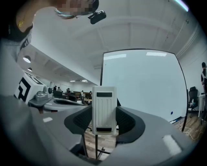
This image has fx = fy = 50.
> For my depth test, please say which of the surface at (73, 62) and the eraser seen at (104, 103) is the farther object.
the surface at (73, 62)
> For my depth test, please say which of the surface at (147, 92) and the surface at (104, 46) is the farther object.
the surface at (104, 46)
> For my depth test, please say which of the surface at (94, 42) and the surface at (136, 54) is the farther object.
the surface at (94, 42)
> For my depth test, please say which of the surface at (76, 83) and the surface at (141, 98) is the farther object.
the surface at (76, 83)
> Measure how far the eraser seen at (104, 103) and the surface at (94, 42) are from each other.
2.85 meters
